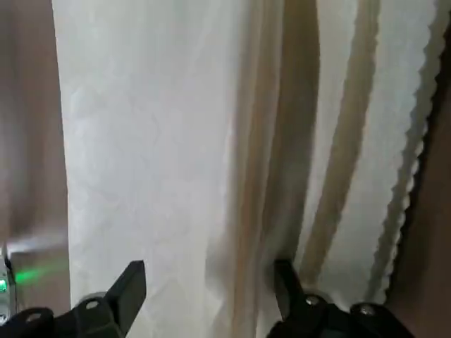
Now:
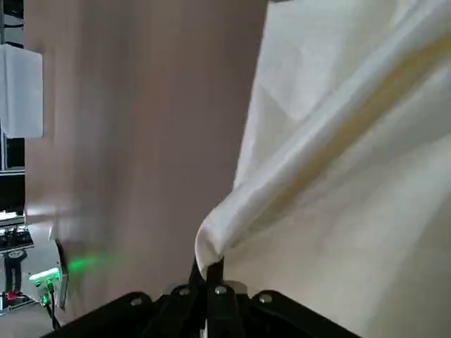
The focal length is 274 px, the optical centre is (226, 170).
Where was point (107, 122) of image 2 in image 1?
[13, 123]
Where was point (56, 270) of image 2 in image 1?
[3, 282]
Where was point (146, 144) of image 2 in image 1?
[30, 131]
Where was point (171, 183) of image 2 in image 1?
[44, 159]
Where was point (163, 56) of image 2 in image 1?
[27, 50]
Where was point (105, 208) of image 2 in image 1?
[22, 203]
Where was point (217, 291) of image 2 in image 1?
on the gripper
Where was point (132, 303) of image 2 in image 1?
on the gripper
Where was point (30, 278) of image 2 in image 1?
out of view
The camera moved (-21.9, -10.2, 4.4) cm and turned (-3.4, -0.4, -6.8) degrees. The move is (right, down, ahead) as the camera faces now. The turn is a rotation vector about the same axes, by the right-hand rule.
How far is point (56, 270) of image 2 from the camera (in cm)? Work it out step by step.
In image 1: (3, 282)
Lens distortion: small
Corrected for the turn = (3, 282) rotated by (3.4, 0.4, 6.8) degrees = (0, 237)
Shift in x = 0 - 56 = -56 px
Pixels from centre = 0 - 226 = -226 px
Depth = (focal length * move right - pixels from centre * move ahead) / shift = (274 * (-21.9) - (-226) * 4.4) / (-56) = (-6000.6 - (-994.4)) / (-56) = -5006.2 / (-56) = 89.4 cm
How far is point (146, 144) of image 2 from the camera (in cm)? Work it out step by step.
In image 1: (30, 131)
Lens distortion: small
Corrected for the turn = (30, 131) rotated by (3.4, 0.4, 6.8) degrees = (37, 91)
Shift in x = 37 - 146 = -109 px
Pixels from centre = 37 - 226 = -189 px
Depth = (focal length * move right - pixels from centre * move ahead) / shift = (274 * (-21.9) - (-189) * 4.4) / (-109) = (-6000.6 - (-831.6)) / (-109) = -5169 / (-109) = 47.4 cm
